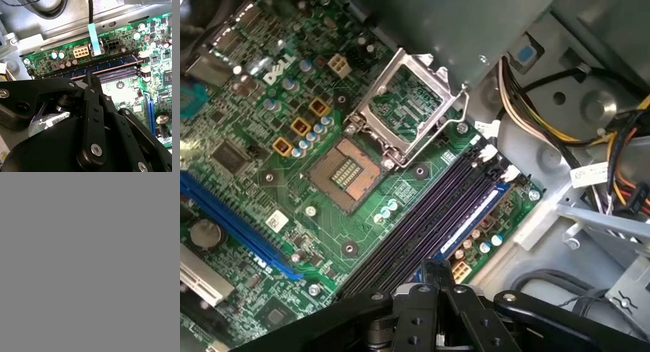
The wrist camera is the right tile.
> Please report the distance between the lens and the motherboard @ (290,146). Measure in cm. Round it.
I'd estimate 20 cm.
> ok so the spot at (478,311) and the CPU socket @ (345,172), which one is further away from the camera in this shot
The CPU socket @ (345,172) is the farther one.
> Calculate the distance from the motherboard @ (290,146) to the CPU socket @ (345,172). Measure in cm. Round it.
4 cm
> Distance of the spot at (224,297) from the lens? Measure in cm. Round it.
The spot at (224,297) sits about 20 cm away.
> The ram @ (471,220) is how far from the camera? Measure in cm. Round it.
The ram @ (471,220) sits about 19 cm away.
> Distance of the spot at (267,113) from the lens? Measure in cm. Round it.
Estimated at 20 cm.
